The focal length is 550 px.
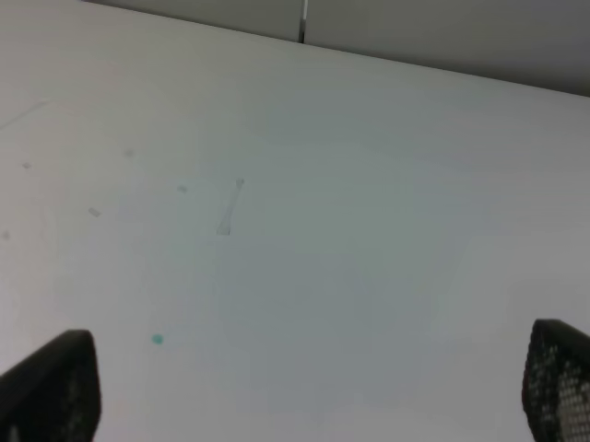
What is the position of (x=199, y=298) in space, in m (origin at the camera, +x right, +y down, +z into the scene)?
(-0.070, 0.056, 0.421)

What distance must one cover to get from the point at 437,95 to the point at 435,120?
4.5 centimetres

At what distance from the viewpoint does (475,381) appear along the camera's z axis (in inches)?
15.60

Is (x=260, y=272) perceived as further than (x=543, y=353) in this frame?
Yes

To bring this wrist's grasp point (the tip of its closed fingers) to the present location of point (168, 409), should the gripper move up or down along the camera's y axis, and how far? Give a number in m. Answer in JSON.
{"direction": "down", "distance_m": 0.089}

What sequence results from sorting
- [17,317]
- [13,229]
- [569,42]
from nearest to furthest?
[17,317] → [13,229] → [569,42]

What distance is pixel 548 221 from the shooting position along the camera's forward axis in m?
0.51

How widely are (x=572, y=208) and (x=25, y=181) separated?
1.607 ft

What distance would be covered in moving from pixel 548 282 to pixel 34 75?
0.53 meters

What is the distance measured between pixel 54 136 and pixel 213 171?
0.499ft

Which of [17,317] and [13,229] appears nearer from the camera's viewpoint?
[17,317]

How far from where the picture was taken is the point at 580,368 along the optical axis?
100mm

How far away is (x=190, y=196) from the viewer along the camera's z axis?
0.49 metres

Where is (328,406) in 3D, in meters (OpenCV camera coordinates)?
(0.025, 0.122, 0.374)

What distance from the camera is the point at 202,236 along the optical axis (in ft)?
1.51

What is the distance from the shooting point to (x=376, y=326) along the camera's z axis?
0.42 m

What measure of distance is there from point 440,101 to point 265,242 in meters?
0.28

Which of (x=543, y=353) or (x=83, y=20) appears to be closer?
(x=543, y=353)

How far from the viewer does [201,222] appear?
470mm

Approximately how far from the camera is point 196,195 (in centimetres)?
49.0

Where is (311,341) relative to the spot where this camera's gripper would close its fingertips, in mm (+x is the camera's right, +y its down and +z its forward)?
(9, 54, 285)

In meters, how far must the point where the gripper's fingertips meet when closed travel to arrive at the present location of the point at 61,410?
0.05

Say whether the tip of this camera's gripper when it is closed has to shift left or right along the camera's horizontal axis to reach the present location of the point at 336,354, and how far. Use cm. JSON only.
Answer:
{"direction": "right", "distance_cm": 2.7}

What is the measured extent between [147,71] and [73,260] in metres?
0.26

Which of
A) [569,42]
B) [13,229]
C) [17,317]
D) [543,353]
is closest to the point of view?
[543,353]

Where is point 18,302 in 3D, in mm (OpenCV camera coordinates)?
(-198, 56, 408)

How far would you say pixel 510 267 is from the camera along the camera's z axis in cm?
46.7
